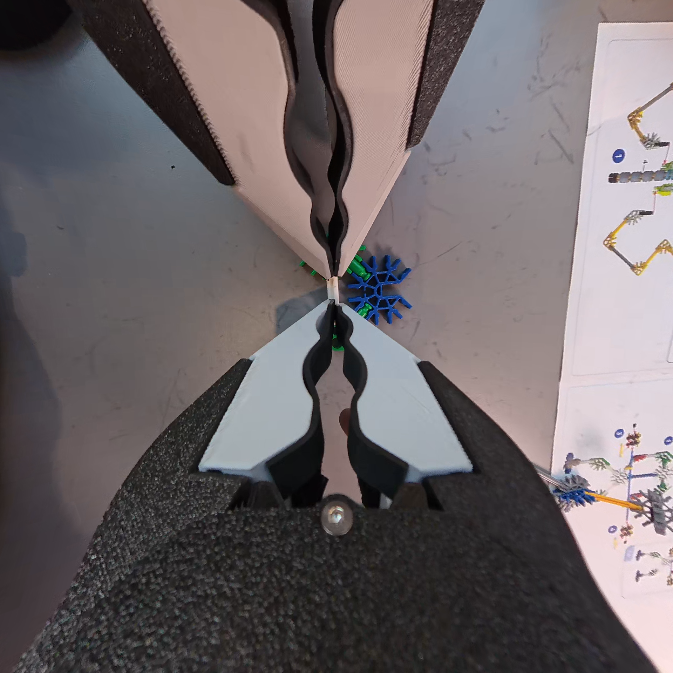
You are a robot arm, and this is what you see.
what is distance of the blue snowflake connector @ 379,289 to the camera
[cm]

The camera is 15.8 cm from the blue snowflake connector @ 379,289.

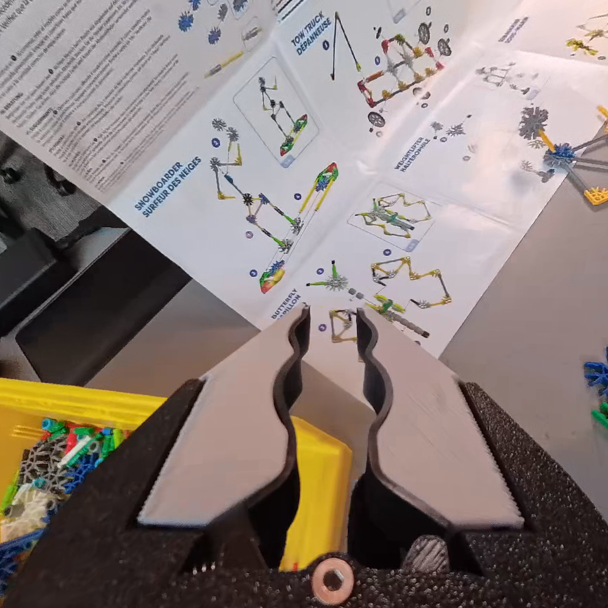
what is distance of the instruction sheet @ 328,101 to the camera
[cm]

The camera is 36.1 cm from the instruction sheet @ 328,101.

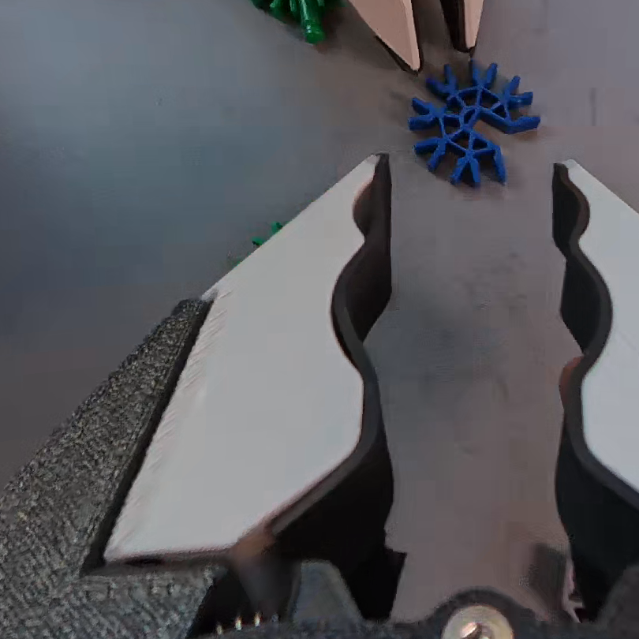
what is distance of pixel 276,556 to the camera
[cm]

The camera is 7.0 cm from pixel 276,556.

